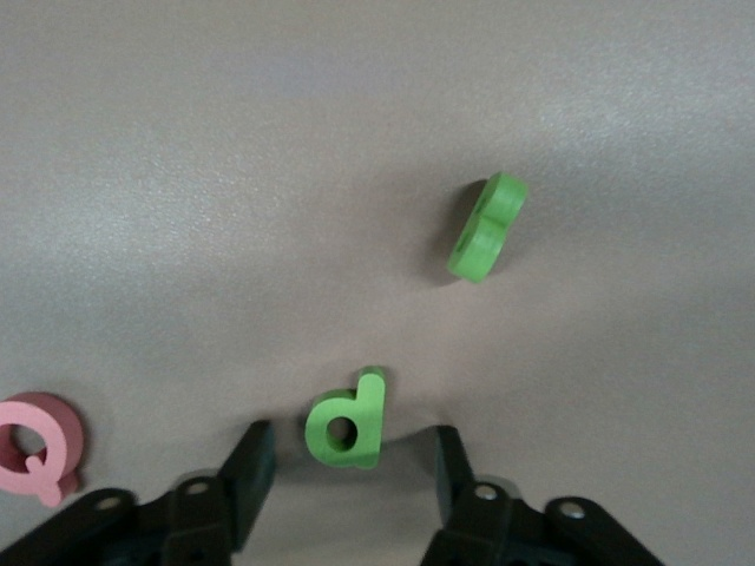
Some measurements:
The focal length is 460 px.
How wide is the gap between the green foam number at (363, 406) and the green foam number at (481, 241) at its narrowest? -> 39 millimetres
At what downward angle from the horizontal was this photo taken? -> 81 deg
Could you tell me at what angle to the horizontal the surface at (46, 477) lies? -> 1 deg
